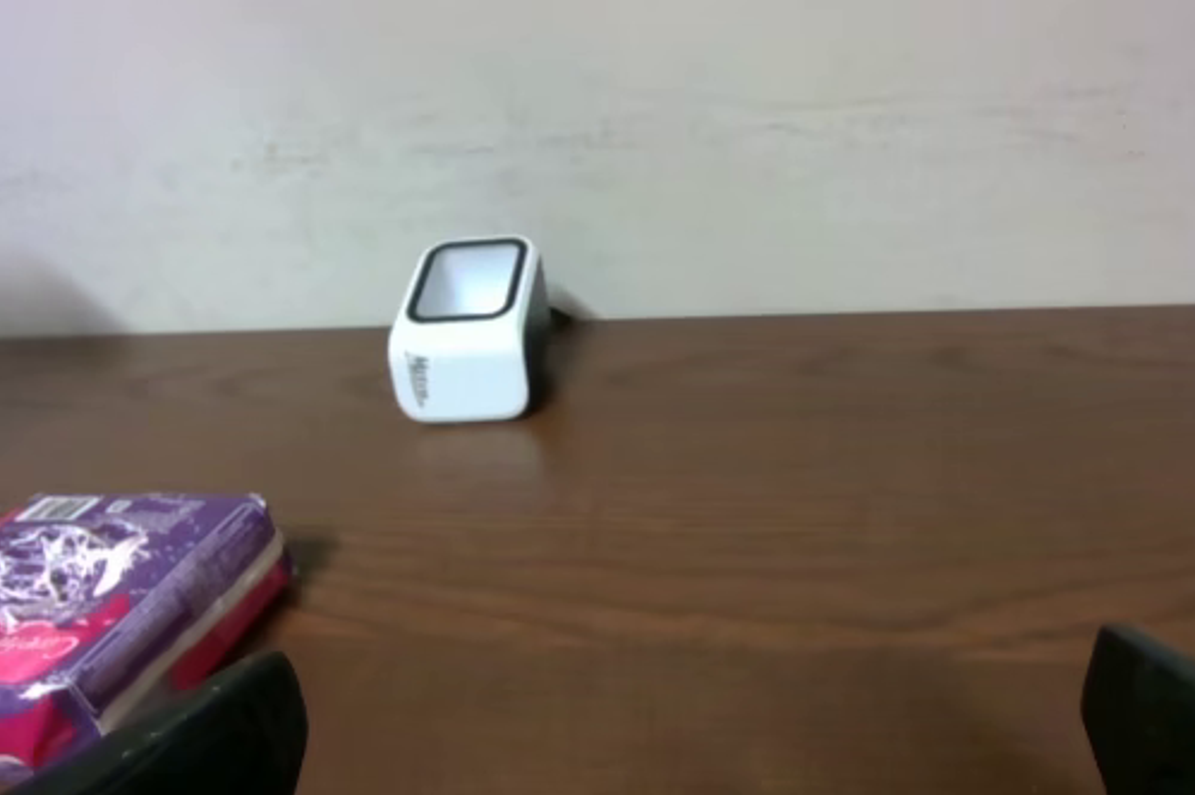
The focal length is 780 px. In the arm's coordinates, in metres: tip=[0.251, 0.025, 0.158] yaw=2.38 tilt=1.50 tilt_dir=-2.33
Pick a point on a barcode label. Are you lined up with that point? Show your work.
Barcode label: pixel (53, 506)
Spot straight below the gripper: below the image
Gap right in the image ≈ -0.297 m
Gap up in the image ≈ 0.223 m
Image right, in the arm's axes = (cos(yaw), sin(yaw)) = (cos(2.38), sin(2.38)) = (-0.724, 0.690)
Image up, in the arm's axes = (-sin(yaw), cos(yaw)) = (-0.690, -0.724)
Move = gap right · image right + gap up · image up = -0.297 · (-0.724, 0.690) + 0.223 · (-0.690, -0.724) = (0.061, -0.366) m
Goal = tip + move = (0.251, 0.025) + (0.061, -0.366) = (0.312, -0.341) m
Distance to move = √(0.061² + (-0.366)²) = 0.371 m
Lined up (within 0.02 m)? 0.371 ≥ 0.02, so no
